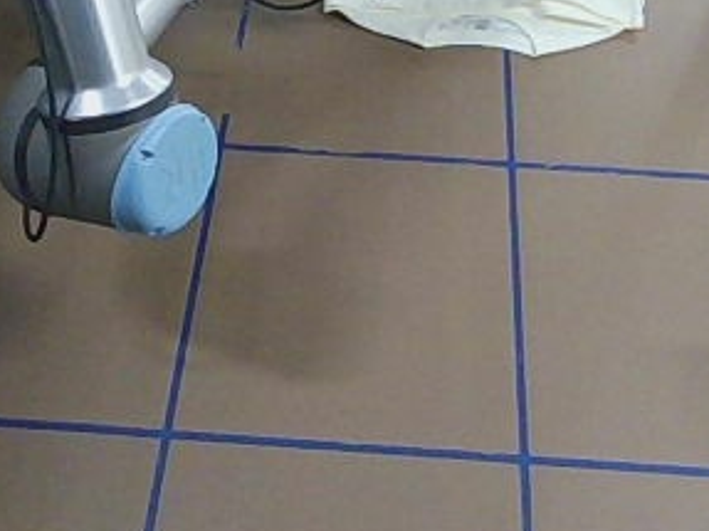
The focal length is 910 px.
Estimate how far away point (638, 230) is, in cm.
117.6
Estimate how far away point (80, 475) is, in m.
0.996
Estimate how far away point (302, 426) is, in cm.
102.6
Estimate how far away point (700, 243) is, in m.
1.168
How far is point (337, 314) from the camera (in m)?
1.103
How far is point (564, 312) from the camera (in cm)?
111.0
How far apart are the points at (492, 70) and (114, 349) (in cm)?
65.8
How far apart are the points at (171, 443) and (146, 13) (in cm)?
47.2
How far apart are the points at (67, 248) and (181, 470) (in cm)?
33.0
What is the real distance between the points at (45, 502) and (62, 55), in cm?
51.9
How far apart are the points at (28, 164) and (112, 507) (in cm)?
40.6
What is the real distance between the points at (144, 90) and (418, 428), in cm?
51.1
